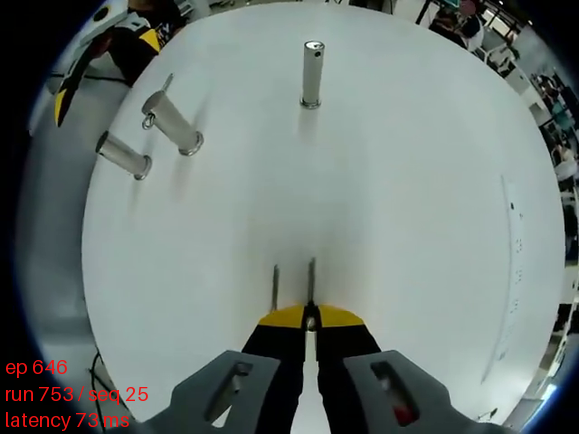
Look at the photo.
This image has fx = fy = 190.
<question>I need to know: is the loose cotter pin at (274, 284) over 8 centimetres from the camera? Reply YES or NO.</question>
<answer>YES</answer>
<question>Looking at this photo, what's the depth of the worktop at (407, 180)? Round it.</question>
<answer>about 14 centimetres</answer>
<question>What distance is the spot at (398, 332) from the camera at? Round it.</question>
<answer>about 12 centimetres</answer>
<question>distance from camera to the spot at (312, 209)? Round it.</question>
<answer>about 13 centimetres</answer>
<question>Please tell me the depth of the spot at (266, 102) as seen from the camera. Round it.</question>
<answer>about 15 centimetres</answer>
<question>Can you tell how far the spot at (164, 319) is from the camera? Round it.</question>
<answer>about 12 centimetres</answer>
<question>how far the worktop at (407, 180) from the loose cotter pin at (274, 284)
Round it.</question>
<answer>about 13 centimetres</answer>
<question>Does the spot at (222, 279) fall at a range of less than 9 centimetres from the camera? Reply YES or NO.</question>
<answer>NO</answer>
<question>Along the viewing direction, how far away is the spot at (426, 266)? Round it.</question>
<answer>about 12 centimetres</answer>
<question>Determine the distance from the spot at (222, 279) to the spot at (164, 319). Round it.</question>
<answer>about 8 centimetres</answer>
